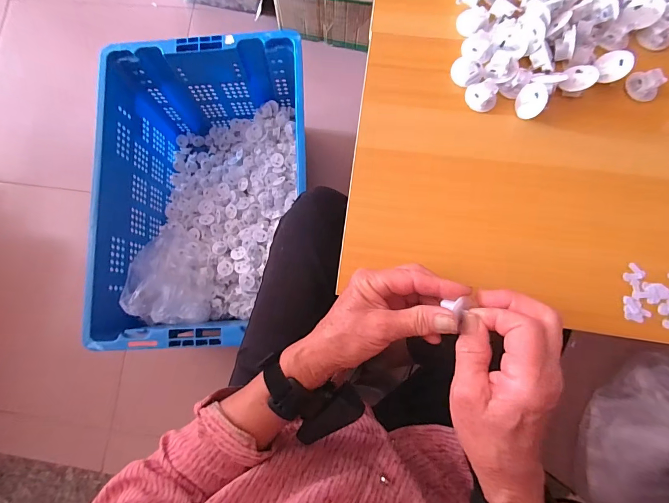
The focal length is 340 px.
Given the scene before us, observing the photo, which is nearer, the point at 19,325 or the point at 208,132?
the point at 208,132

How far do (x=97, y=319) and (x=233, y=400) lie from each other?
42.3 cm

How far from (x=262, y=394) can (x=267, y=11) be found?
1.01 meters

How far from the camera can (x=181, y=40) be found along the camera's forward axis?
64.4cm

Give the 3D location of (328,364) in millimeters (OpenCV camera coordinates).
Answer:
(-7, 97, 300)

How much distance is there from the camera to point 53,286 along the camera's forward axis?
134.8 cm

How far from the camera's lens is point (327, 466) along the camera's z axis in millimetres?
362

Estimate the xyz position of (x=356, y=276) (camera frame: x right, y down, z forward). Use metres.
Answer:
(0.017, 0.022, 0.304)

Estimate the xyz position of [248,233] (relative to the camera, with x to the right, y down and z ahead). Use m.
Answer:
(-0.193, -0.040, 0.747)

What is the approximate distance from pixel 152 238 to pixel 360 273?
0.65 metres

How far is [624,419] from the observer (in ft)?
2.68

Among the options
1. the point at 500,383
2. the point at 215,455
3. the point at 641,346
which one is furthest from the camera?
the point at 641,346

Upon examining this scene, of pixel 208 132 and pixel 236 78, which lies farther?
pixel 208 132

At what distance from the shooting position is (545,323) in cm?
26.3

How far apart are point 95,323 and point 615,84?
80.6 cm

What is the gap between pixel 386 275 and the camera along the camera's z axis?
29.8 cm

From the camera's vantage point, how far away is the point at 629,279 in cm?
35.8

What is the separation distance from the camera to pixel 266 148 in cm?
82.8

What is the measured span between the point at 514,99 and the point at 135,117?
73.5cm

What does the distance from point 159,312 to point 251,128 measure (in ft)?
1.60

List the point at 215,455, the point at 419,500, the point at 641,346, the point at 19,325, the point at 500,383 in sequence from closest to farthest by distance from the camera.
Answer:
the point at 500,383 → the point at 215,455 → the point at 419,500 → the point at 641,346 → the point at 19,325

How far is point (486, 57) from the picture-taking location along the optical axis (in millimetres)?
381

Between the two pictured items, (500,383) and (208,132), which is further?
(208,132)
